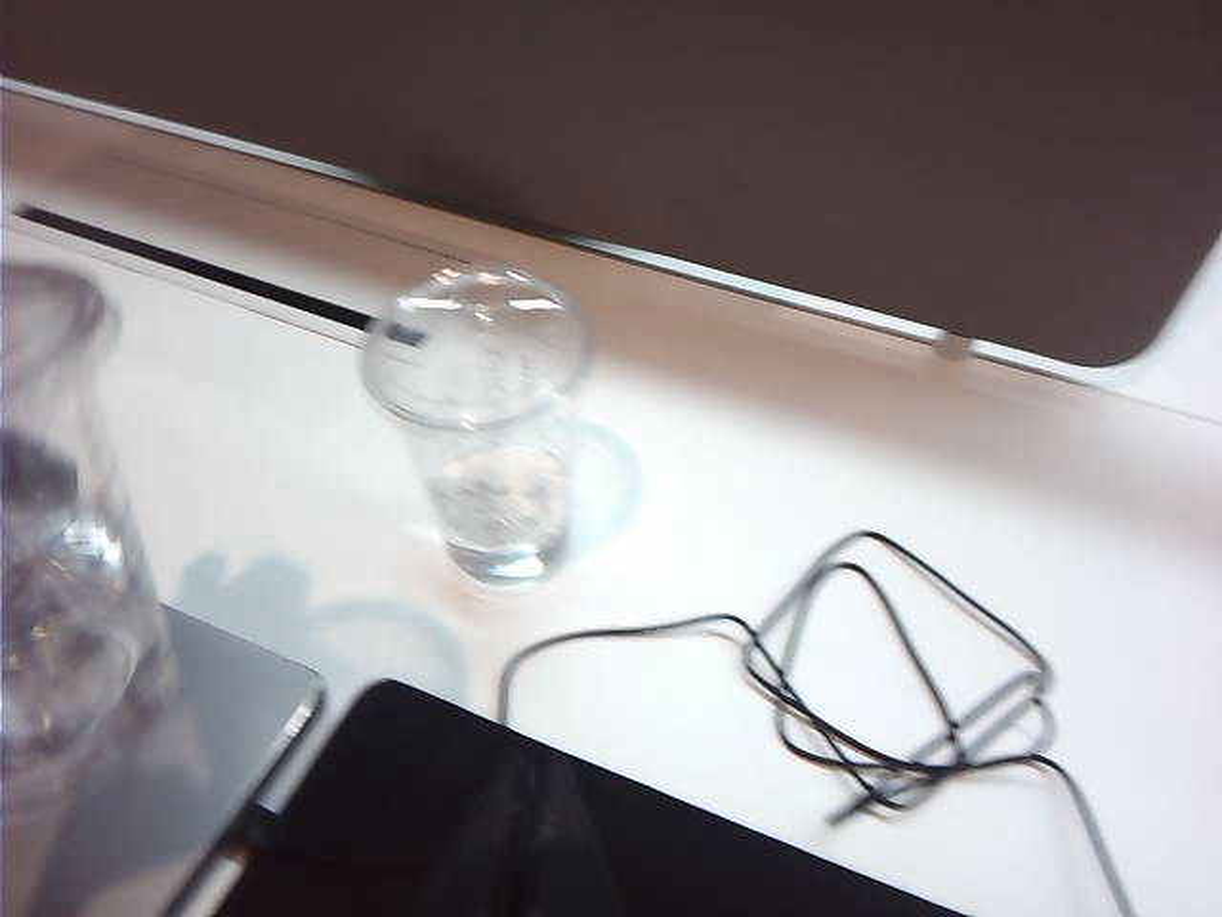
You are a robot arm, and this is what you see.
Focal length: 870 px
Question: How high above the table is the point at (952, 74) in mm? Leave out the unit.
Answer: 189

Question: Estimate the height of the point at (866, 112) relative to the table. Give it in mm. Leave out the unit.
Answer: 160

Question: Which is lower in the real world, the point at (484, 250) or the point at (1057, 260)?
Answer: point at (484, 250)

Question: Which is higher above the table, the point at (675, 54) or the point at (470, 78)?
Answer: point at (675, 54)

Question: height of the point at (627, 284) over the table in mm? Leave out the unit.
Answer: 0

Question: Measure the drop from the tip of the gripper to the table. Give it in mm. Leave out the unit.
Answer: 291

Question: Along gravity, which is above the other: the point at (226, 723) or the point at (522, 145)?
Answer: point at (522, 145)

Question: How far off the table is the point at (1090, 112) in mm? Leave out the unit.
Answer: 184

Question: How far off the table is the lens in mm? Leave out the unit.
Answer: 387

